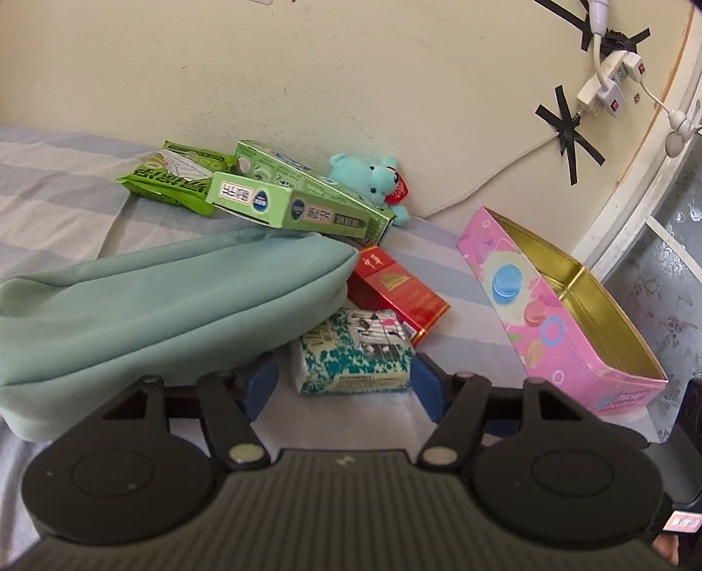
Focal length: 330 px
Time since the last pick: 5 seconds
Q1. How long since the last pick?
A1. 5 seconds

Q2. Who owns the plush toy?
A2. The photo can't show who owns it.

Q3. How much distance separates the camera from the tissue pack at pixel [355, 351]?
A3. The distance from the camera to the tissue pack at pixel [355, 351] comes out to 182 mm.

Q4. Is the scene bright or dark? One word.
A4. Bright

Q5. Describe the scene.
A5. Various items lie on a striped cloth surface beside a pale wall, including green boxes, a red box, a patterned soft pack, a pale teal pouch, a small plush toy and an open pink tin with a gold interior. A power strip and cable are fixed to the wall with black tape. Black gripper parts fill the bottom of the view.

